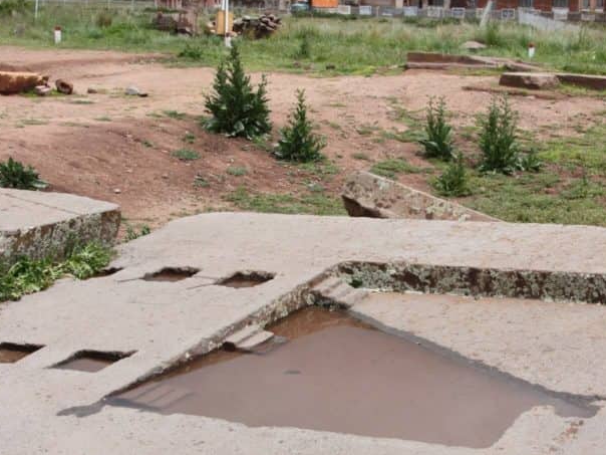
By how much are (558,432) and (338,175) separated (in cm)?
840

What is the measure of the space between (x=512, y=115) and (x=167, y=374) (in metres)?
10.3

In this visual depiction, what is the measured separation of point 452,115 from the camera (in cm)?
1584

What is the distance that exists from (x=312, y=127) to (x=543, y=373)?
9348 mm

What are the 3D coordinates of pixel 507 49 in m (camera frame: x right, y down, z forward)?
(4.66, -4.06, 26.05)

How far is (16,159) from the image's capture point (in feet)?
37.3

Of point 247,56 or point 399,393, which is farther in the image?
point 247,56

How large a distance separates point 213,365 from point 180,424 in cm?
104

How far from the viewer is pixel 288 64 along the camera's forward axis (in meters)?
21.0

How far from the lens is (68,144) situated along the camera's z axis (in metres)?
12.1

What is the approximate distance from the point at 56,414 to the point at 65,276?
241 centimetres

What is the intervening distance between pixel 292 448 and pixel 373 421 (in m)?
0.67

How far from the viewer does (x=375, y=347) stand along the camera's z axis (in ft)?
20.5

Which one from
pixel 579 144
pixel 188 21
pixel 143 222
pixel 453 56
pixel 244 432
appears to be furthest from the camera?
pixel 188 21

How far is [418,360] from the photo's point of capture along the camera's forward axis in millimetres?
5967

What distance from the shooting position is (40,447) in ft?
15.6

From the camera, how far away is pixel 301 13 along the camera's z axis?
170 ft

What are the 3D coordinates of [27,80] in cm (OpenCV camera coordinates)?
(-372, -198, 1590)

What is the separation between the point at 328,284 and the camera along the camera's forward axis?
23.2ft

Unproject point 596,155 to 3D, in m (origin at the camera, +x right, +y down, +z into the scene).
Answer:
(3.56, -0.88, 13.76)

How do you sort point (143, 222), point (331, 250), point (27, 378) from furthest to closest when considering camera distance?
point (143, 222) → point (331, 250) → point (27, 378)

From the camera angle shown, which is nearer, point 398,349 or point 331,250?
point 398,349

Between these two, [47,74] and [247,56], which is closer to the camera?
[47,74]
